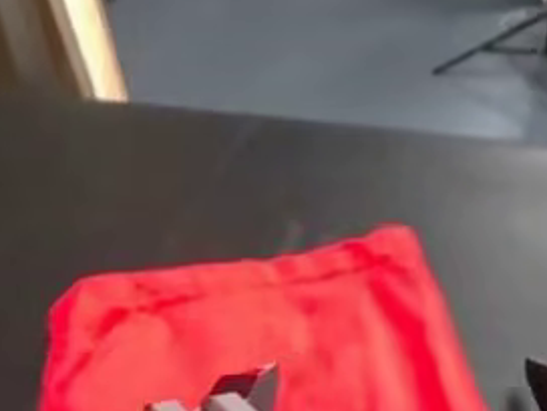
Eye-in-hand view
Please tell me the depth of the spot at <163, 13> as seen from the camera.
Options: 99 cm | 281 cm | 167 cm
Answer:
281 cm
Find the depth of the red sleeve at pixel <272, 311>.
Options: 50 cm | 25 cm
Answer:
25 cm
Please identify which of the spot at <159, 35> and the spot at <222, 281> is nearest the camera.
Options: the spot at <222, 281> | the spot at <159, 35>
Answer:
the spot at <222, 281>
